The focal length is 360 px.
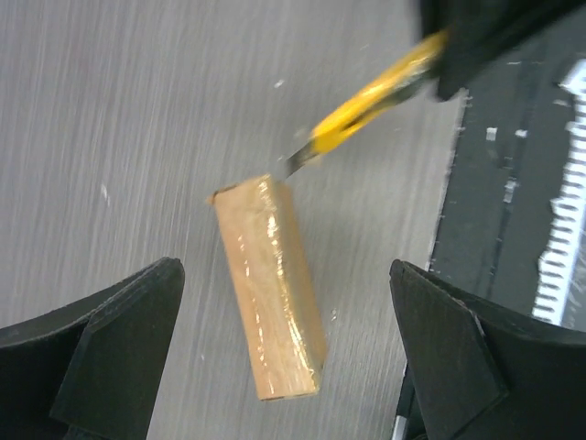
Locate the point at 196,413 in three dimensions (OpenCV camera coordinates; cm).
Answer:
(-11.0, 21.7, 40.4)

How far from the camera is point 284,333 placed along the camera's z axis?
28.9 cm

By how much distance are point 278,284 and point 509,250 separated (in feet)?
0.758

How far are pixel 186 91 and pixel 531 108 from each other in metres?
0.359

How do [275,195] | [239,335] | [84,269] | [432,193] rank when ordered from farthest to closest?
[84,269] → [239,335] → [432,193] → [275,195]

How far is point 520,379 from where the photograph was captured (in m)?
0.065

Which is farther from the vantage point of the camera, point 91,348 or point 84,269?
point 84,269

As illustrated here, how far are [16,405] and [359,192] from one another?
33.8cm

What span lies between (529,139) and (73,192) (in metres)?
0.502

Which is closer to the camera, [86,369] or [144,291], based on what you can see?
[86,369]

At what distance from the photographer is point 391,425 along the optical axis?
0.370 meters

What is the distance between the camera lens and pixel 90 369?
0.081 meters

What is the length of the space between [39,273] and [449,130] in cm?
49.9

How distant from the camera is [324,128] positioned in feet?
0.548

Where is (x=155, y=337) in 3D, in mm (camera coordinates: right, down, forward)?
(-46, 39, 119)

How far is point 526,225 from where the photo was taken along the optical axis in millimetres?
345

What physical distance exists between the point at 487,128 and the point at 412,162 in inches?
3.09

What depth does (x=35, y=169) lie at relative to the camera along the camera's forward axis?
0.437m

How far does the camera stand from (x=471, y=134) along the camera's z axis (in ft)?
1.163

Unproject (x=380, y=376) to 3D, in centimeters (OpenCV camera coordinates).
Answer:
(9.0, 16.0, 37.1)

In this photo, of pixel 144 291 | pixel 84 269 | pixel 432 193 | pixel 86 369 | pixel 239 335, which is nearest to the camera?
pixel 86 369

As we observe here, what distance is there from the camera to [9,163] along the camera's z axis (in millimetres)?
443

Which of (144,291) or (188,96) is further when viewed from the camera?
(188,96)
